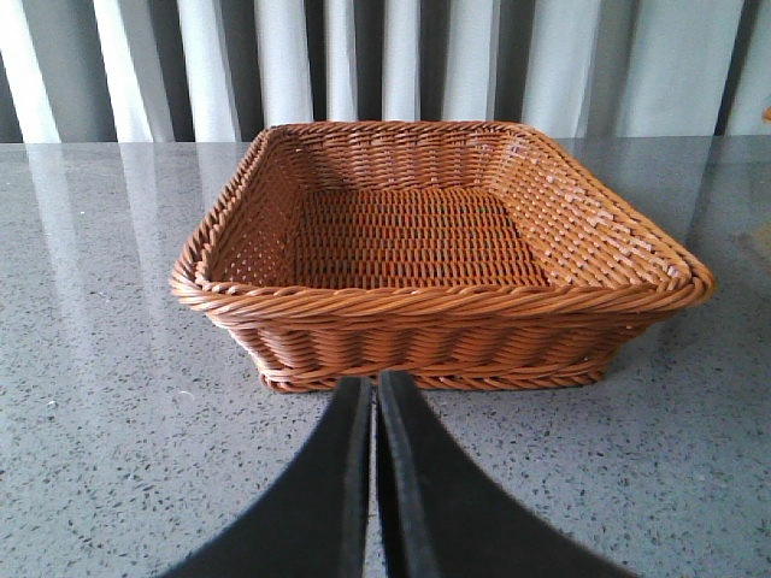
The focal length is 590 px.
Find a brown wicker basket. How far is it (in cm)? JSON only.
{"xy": [455, 253], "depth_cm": 42.5}
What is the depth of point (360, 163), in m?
0.538
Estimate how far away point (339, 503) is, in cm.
7.0
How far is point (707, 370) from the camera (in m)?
0.314
